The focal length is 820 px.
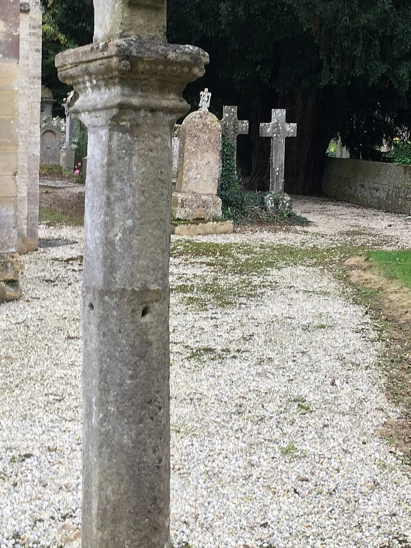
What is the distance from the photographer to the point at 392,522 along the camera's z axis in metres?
4.13

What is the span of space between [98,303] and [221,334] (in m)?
5.17

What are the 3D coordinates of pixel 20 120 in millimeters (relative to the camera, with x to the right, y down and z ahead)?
(-2570, -2134, 11140)

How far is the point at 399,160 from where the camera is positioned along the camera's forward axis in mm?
34219

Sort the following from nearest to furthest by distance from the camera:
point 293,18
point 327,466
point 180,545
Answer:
1. point 180,545
2. point 327,466
3. point 293,18

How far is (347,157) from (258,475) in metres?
21.7

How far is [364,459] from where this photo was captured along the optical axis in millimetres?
4887

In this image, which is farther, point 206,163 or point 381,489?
point 206,163

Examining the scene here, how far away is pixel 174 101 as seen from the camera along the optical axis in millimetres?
2500

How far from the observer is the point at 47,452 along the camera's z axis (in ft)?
15.9

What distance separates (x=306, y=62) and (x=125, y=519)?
57.3 feet

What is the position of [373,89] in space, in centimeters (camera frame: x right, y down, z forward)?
(432, -474, 2047)

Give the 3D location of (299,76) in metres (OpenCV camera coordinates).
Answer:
(2.25, -4.71, 19.04)

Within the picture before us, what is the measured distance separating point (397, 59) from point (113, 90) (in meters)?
15.9

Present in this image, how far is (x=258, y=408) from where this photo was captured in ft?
18.7

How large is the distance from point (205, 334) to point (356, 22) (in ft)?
35.8

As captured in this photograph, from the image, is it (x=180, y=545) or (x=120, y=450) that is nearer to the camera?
(x=120, y=450)

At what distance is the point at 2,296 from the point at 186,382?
333 centimetres

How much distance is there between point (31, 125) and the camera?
11926 millimetres

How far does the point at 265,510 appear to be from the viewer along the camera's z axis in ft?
13.8

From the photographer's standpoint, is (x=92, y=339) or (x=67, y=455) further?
(x=67, y=455)

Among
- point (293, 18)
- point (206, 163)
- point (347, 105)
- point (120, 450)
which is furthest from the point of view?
point (347, 105)

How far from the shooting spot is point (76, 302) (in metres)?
8.86
